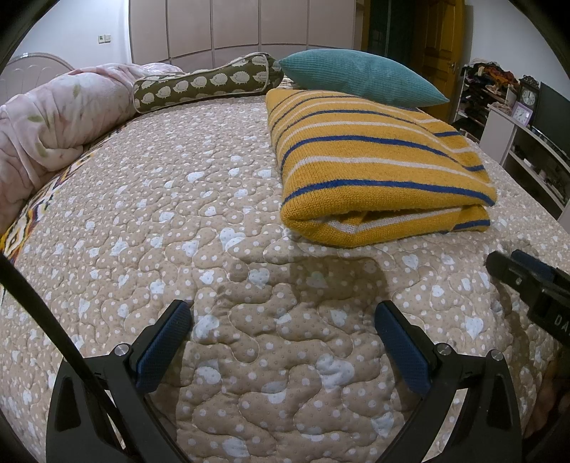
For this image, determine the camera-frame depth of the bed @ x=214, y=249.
135 millimeters
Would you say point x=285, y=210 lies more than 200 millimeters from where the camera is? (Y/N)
N
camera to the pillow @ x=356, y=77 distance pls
378 millimeters
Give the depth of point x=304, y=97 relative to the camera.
191 millimeters
